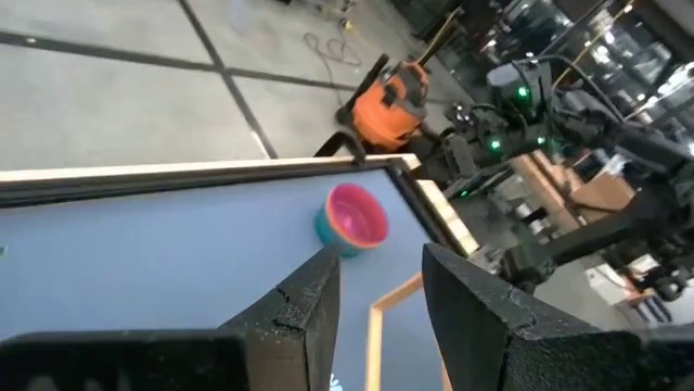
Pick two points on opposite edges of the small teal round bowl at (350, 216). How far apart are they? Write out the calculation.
Physical span: about 11.9 cm
Edges: (324, 202), (381, 242)
Span in the image = sqrt((381 - 324)^2 + (242 - 202)^2) = 70 px
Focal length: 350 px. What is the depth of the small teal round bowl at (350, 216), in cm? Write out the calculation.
Distance = focal length * physical span / span in the image = 350 * 11.9 / 70 = 59.5 cm
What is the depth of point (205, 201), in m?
0.497
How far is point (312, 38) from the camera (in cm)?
350.6
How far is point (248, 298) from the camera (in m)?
0.450
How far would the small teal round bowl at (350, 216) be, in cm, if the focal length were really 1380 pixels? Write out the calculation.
Distance = focal length * physical span / span in the image = 1380 * 11.9 / 70 = 234.6 cm
